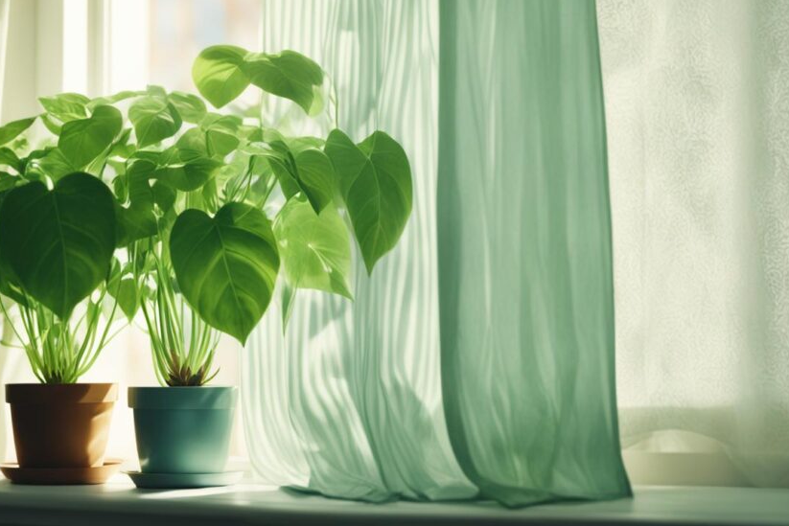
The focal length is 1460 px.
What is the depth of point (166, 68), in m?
1.95
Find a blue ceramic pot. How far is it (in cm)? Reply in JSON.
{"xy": [183, 428], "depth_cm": 159.0}
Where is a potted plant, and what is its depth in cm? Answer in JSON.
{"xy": [236, 238], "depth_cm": 149.5}
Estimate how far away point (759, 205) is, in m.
1.50
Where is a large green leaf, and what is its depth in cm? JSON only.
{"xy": [58, 240], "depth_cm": 149.1}
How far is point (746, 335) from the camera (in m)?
1.49
